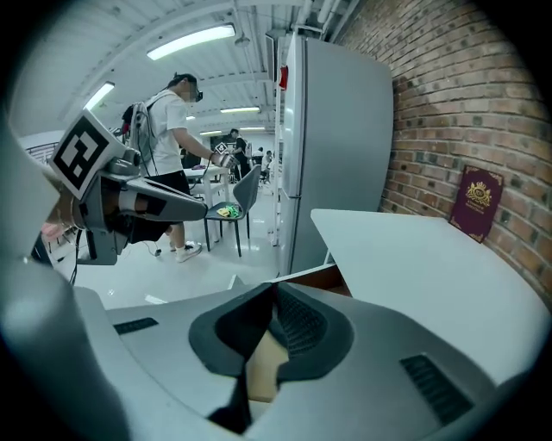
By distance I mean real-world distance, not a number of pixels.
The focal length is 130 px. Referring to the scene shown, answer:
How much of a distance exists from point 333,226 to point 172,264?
1.387 metres

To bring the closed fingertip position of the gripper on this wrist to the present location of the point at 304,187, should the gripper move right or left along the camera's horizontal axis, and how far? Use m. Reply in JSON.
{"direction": "right", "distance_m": 0.147}

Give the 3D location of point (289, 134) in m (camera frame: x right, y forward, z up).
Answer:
(0.076, 0.588, 0.425)

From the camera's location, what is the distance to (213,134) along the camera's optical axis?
380.2cm

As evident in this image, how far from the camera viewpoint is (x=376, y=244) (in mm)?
184

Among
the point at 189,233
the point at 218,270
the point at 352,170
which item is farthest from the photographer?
the point at 189,233

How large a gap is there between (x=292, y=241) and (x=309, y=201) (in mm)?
250

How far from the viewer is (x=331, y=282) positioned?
34.0 centimetres

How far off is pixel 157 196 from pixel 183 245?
3.993 feet

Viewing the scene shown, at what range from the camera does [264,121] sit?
3.633m

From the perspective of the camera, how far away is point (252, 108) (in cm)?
326.6

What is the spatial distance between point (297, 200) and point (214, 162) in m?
0.630

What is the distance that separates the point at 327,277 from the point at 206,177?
1230 millimetres

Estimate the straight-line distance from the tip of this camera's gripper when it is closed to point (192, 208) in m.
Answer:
0.122

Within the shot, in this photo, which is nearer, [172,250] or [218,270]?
[218,270]

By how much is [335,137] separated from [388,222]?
44.7cm

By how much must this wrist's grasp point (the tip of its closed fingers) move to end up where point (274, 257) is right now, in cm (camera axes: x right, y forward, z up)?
(1.2, 112.8, -31.6)

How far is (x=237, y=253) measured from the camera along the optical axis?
1.262m

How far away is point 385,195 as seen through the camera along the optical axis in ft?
2.138

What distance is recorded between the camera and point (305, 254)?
77.4 cm

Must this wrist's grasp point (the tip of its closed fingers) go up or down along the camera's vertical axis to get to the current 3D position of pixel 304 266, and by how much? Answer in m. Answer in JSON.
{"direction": "down", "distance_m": 0.260}

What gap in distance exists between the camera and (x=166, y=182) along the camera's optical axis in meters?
0.743

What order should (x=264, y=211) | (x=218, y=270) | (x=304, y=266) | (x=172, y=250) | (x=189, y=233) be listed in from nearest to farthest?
(x=304, y=266), (x=218, y=270), (x=172, y=250), (x=189, y=233), (x=264, y=211)

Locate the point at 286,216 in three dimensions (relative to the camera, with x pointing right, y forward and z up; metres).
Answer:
(0.069, 0.707, 0.014)

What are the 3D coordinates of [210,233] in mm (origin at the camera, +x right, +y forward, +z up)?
(-745, 1425, -172)

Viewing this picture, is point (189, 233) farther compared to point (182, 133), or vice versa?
point (189, 233)

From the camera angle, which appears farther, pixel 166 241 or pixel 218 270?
pixel 166 241
